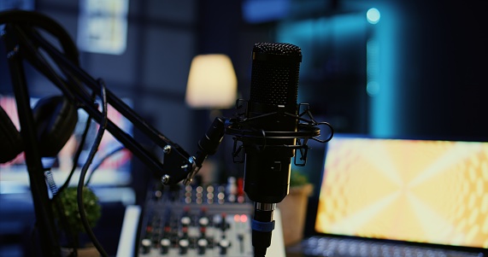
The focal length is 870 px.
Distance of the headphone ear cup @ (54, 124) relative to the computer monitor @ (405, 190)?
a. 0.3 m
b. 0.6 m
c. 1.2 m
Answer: b. 0.6 m
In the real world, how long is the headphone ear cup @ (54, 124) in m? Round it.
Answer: 0.1 m
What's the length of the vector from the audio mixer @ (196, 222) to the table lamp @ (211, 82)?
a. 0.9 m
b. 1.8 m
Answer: b. 1.8 m
